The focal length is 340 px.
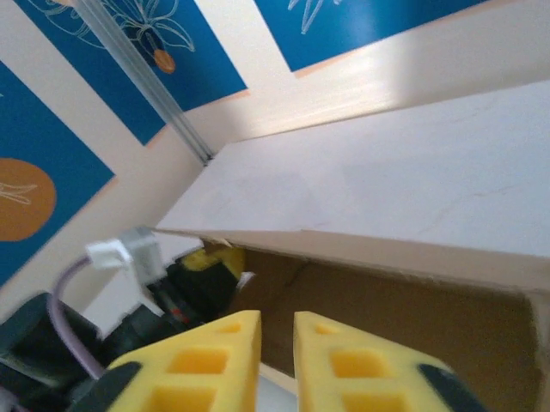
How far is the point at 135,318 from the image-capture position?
31.8cm

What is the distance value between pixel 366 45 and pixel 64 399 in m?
0.626

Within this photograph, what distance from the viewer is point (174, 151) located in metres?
0.939

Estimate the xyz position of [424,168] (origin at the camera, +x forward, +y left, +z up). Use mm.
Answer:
(474, -213, 53)

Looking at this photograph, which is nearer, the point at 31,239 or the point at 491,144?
the point at 491,144

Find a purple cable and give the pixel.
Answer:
(58, 311)

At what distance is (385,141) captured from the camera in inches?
22.46

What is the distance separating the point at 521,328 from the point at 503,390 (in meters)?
0.055

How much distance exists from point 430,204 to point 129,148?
71.1 cm

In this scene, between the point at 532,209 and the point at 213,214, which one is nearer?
the point at 532,209

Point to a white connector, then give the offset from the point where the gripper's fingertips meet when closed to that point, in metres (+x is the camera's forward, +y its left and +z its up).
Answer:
(130, 251), offset (0.189, 0.122, -0.004)

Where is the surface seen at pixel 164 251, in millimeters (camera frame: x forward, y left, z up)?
(689, 222, -92)

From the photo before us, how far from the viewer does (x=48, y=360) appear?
262 mm

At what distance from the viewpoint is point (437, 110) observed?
555 millimetres

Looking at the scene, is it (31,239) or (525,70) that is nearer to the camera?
(525,70)

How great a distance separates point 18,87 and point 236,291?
0.656 metres

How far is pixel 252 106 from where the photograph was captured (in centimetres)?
79.8

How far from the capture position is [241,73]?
74.0 centimetres

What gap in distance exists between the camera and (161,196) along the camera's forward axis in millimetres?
907
